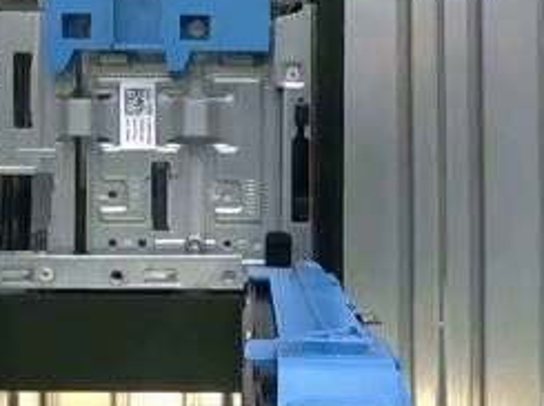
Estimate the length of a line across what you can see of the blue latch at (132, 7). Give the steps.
Real size ~ 8.0 cm
Opposite edges: (47, 7), (269, 7)
Size in the image = 269 - 47 = 222 px
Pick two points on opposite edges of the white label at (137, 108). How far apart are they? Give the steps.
Real size ~ 2.5 cm
Opposite edges: (137, 80), (137, 147)
Size in the image = 147 - 80 = 67 px
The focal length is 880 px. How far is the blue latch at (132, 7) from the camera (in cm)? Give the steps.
Distance from the camera = focal length * real size / size in the image = 880 * 8.0 / 222 = 31.7 cm
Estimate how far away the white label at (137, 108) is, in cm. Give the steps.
Distance from the camera = focal length * real size / size in the image = 880 * 2.5 / 67 = 32.8 cm
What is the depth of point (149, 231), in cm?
32.7
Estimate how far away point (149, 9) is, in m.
0.322
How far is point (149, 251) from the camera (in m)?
0.326
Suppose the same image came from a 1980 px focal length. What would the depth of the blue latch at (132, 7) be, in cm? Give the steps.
Distance from the camera = focal length * real size / size in the image = 1980 * 8.0 / 222 = 71.4 cm
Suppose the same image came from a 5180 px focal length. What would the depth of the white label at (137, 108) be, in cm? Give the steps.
Distance from the camera = focal length * real size / size in the image = 5180 * 2.5 / 67 = 193.3 cm
